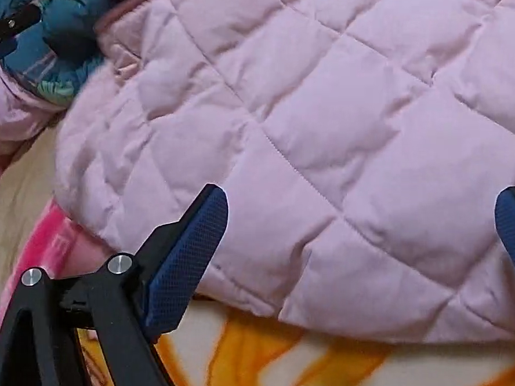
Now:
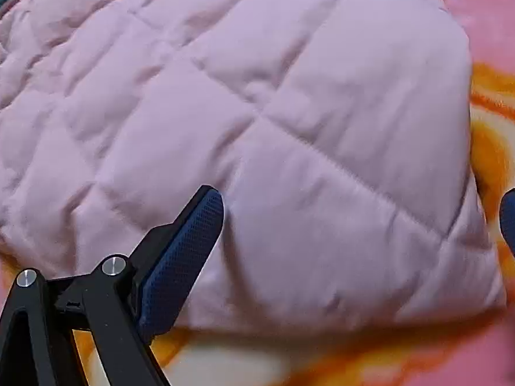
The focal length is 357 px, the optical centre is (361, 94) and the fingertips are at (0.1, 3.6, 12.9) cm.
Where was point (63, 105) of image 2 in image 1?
[254, 123]
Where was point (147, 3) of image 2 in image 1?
[352, 19]
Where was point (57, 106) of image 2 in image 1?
[251, 125]
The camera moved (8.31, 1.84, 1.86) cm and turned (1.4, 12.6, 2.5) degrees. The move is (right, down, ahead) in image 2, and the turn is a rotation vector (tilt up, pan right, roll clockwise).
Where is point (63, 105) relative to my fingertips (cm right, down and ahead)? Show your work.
Match in image 1: (254, 123)
Lens distortion: too large to triangulate
Depth ≈ 15.6 cm
Right of the camera ≈ -17.7 cm
Down from the camera ≈ 0.6 cm
From the fingertips = (right, down, depth) − fingertips = (-17.7, 0.6, 15.6) − (0.1, 3.6, 12.9) = (-17.8, -3.0, 2.7) cm
Between the fingers? no
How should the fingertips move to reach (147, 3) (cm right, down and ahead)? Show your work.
Match in image 1: (352, 19)
Lens distortion: too large to triangulate
Depth ≈ 19.6 cm
Right of the camera ≈ -13.9 cm
Down from the camera ≈ -6.0 cm
From the fingertips = (right, down, depth) − fingertips = (-13.9, -6.0, 19.6) − (0.1, 3.6, 12.9) = (-14.0, -9.6, 6.7) cm
Between the fingers? no
